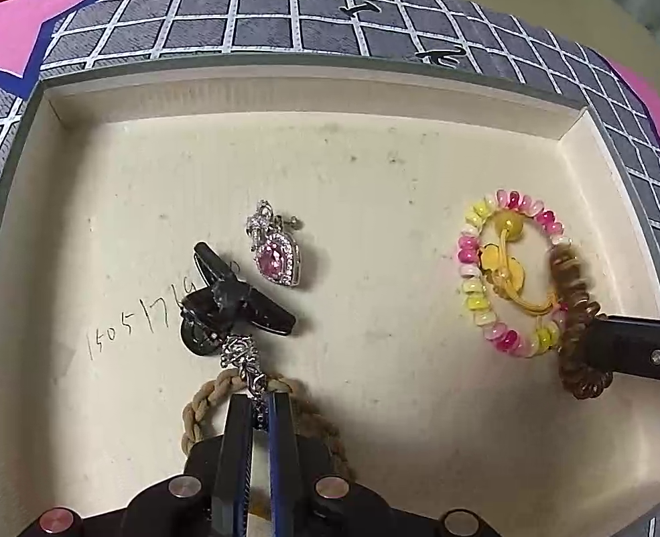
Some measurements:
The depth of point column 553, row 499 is 14 centimetres.
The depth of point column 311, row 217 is 16 centimetres.
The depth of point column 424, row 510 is 13 centimetres.
